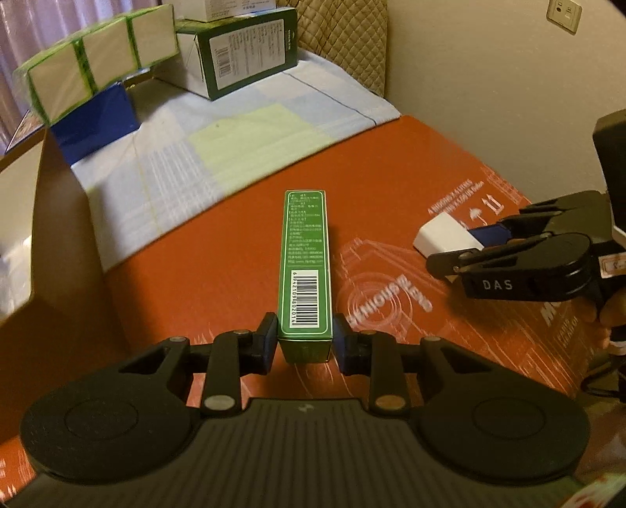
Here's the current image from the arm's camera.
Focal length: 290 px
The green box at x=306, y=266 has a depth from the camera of 16.3 cm.
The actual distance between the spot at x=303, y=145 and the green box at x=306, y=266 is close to 21.5 cm.
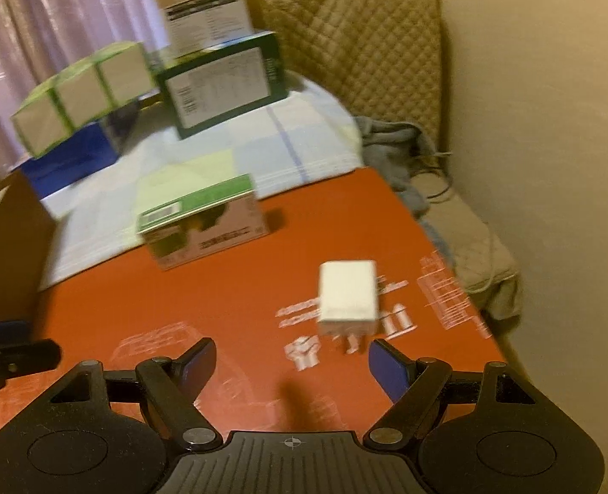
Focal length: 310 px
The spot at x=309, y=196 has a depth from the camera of 34.3 cm.
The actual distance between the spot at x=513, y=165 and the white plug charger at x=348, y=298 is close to 67.1 cm.
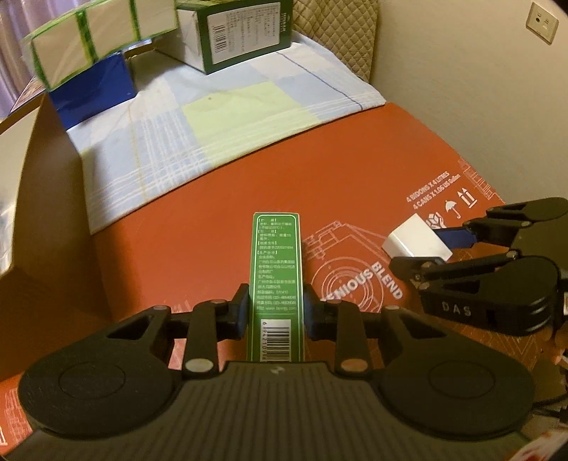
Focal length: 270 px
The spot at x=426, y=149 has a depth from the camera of 30.2 cm.
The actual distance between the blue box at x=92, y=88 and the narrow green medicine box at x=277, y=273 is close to 40.8 cm.
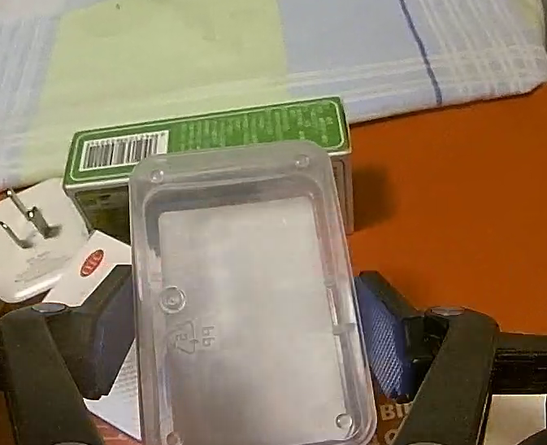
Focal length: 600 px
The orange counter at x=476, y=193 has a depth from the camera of 27.4 cm.
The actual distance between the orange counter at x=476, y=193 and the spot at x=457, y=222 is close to 1.9 cm.
